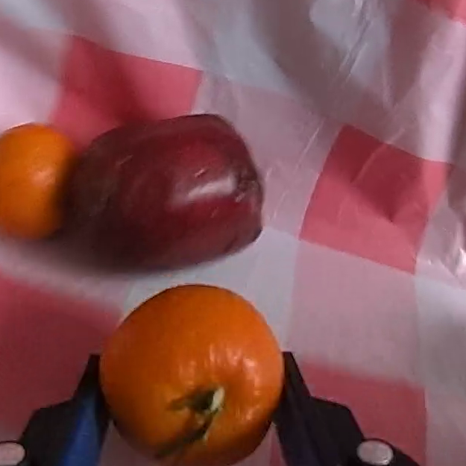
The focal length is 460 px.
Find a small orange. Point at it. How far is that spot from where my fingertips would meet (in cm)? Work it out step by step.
Where the fingertips would meet: pixel (193, 374), depth: about 13.1 cm
Small orange: pixel (193, 364), depth: about 9.0 cm
Forward = object depth - fingertip depth = 9.0 - 13.1 = -4.1 cm
Right of the fingertips: about 0.0 cm
Down from the fingertips: about -1.3 cm
Straight-line distance = sqrt(forward^2 + right^2 + down^2) = sqrt((-4.1)^2 + 0.0^2 + (-1.3)^2) = 4.3 cm
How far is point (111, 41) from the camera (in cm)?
15.5
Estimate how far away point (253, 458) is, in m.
0.13
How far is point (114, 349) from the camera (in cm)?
10.0
